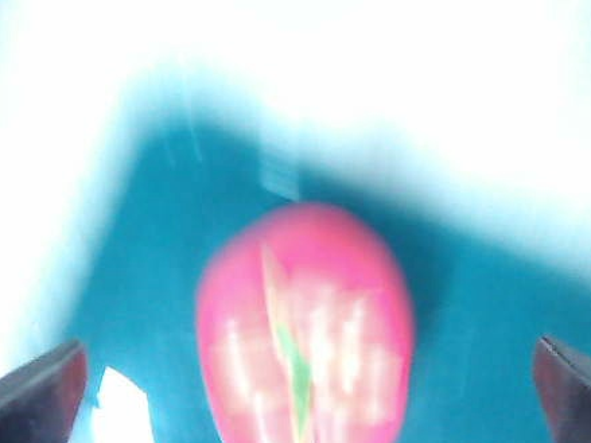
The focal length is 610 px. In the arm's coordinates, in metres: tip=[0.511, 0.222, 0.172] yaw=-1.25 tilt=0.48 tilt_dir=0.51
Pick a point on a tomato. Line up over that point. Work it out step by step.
Tomato: pixel (307, 350)
Going straight down, the gripper lands at: (333, 327)
Offset right in the image ≈ -0.008 m
Offset up in the image ≈ -0.007 m
Image right, in the arm's axes = (cos(yaw), sin(yaw)) = (cos(-1.25), sin(-1.25)) = (0.315, -0.949)
Image up, in the arm's axes = (-sin(yaw), cos(yaw)) = (0.949, 0.315)
Move = offset right × image right + offset up × image up = -0.008 × (0.315, -0.949) + (-0.007) × (0.949, 0.315) = (-0.009, 0.005) m
New position = tip + move = (0.511, 0.222) + (-0.009, 0.005) = (0.502, 0.227) m
Distance to move = √((-0.009)² + 0.005²) = 0.010 m
Lined up already (within 0.02 m)? 0.010 < 0.02, so yes
